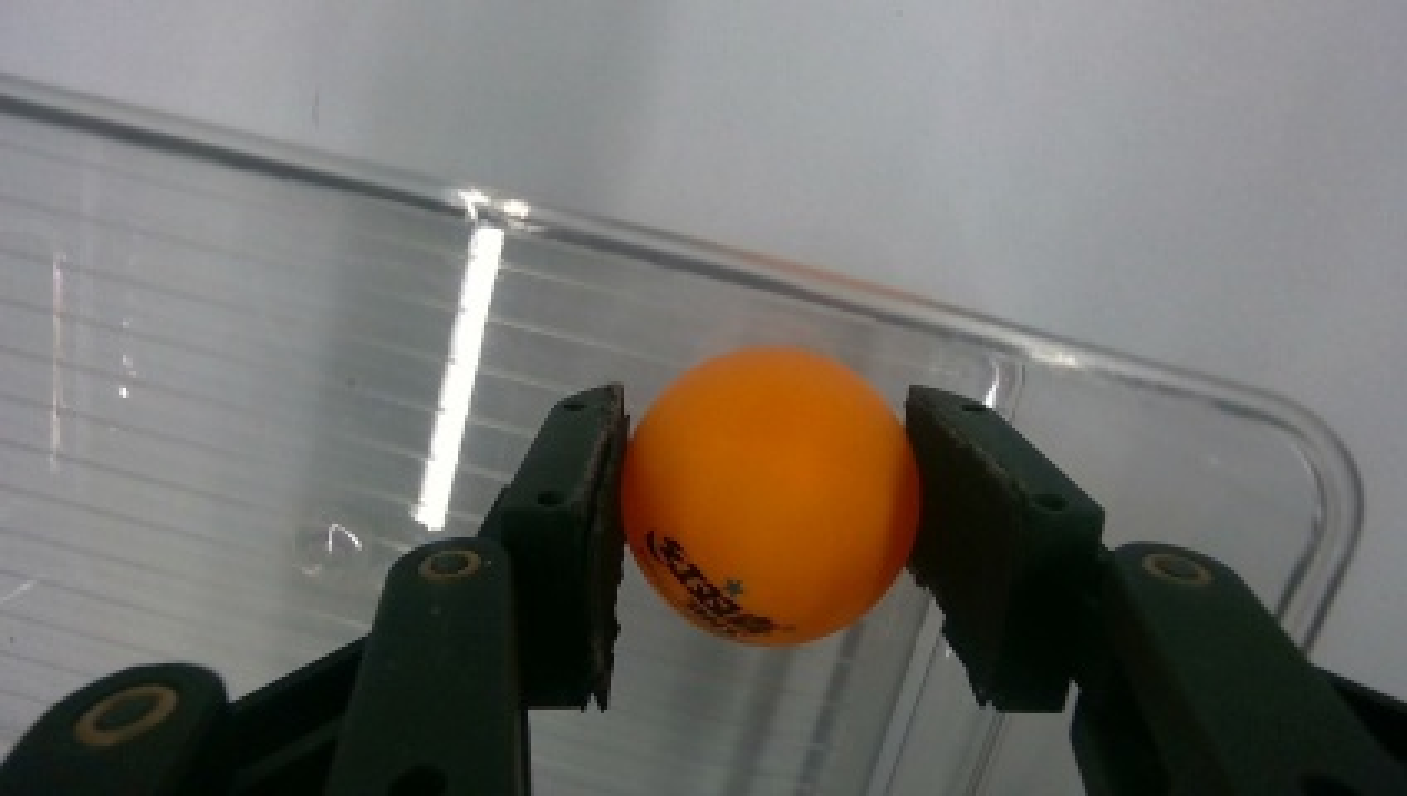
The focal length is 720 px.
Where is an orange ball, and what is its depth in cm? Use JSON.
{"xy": [768, 479], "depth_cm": 7.6}
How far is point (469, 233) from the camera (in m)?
0.142
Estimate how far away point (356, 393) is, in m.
0.152
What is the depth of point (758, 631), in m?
0.077
